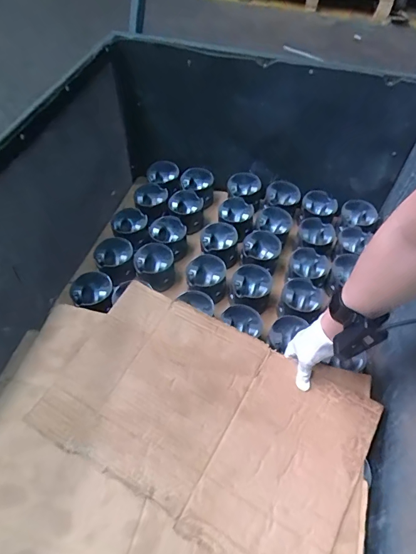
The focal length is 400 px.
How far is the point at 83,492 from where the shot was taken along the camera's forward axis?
1.908 ft

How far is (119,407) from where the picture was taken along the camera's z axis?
647 mm

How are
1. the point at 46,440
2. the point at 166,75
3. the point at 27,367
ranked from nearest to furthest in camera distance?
1. the point at 46,440
2. the point at 27,367
3. the point at 166,75

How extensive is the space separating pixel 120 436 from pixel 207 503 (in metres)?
0.16

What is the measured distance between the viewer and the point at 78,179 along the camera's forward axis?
3.128ft

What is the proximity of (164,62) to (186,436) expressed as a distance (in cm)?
74.9

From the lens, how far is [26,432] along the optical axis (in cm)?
62.1

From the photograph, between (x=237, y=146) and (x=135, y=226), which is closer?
(x=135, y=226)

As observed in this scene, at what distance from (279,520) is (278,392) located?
18.1cm

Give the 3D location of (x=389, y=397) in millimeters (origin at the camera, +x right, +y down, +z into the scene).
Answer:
(296, 198, 649)

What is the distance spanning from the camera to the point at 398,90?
0.79 m

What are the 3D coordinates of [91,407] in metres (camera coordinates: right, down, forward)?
(-0.192, 0.216, 0.653)

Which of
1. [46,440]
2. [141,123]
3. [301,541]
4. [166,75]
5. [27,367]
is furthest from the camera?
[141,123]

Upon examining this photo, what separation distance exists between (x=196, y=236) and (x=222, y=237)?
100 mm

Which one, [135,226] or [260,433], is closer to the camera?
[260,433]

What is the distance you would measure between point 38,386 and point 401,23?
264.8 centimetres

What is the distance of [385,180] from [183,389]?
2.253 feet

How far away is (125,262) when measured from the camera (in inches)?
34.68

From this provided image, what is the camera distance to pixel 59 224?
1070mm

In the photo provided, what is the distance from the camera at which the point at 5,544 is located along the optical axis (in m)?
0.54

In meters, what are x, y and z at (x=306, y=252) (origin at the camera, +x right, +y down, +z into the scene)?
(0.224, -0.055, 0.907)

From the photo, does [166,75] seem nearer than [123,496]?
No

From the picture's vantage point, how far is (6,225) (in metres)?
0.97
